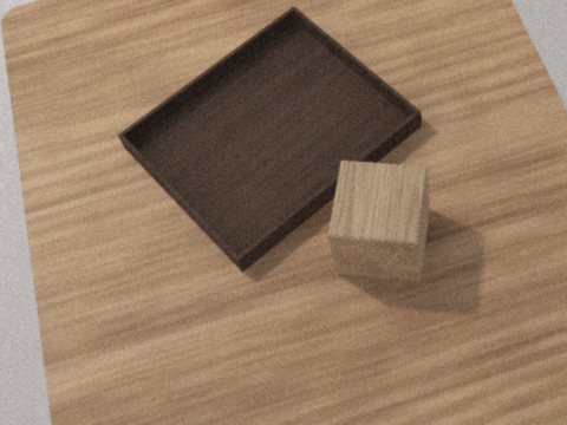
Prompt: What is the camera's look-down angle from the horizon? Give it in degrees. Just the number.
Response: 59

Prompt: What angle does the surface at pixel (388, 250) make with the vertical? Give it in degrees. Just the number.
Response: 0

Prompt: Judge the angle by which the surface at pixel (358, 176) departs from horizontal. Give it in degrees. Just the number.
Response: 0

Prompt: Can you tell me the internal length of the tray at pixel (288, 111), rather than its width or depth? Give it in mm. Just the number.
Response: 134

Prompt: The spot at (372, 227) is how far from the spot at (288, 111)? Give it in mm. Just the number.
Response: 127

